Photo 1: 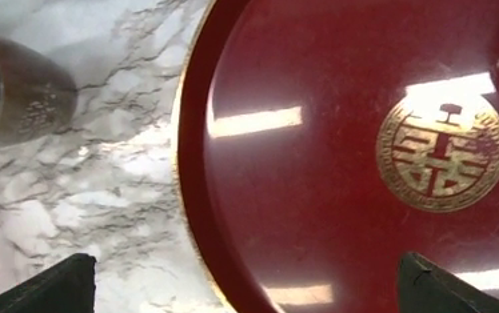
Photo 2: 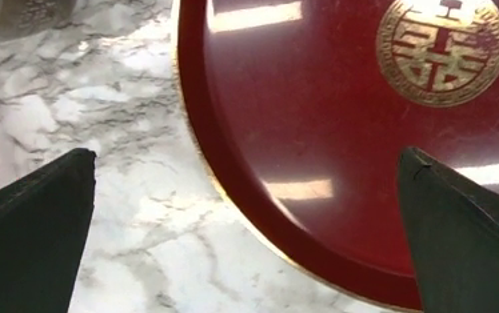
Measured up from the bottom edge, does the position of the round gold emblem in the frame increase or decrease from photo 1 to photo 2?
Increase

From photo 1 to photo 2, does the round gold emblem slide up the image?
Yes

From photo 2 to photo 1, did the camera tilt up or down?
Up

